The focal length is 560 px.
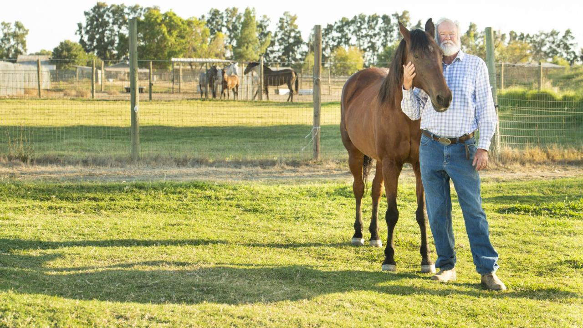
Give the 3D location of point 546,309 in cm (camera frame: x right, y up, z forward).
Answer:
(185, -106, 407)

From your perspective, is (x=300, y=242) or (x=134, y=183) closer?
(x=300, y=242)

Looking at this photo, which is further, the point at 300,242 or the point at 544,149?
the point at 544,149

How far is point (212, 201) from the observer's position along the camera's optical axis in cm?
793

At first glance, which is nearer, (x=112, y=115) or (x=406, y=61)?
(x=406, y=61)

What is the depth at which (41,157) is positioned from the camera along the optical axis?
35.9 ft

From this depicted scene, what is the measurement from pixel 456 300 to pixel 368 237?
2230 millimetres

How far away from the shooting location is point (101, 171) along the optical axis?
33.6 feet

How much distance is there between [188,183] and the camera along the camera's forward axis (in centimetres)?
872

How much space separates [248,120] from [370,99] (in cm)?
1386

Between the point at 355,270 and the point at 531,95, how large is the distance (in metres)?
15.7

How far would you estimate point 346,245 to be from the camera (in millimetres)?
6059

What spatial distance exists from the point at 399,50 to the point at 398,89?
0.36 metres

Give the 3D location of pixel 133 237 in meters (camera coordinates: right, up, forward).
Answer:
(-1.72, -0.80, 6.12)

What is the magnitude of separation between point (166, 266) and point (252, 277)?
82 centimetres

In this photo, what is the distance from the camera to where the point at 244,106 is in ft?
73.6

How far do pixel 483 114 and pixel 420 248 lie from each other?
6.22 ft

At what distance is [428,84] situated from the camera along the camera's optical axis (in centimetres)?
428

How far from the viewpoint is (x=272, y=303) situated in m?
4.05

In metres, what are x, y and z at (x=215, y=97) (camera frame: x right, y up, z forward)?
(-4.12, 3.60, 30.36)

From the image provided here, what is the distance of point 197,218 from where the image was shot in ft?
23.1

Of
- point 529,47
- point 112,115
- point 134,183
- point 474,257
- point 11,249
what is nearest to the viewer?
point 474,257

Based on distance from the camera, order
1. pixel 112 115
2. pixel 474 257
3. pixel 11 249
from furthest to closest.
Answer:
pixel 112 115 → pixel 11 249 → pixel 474 257
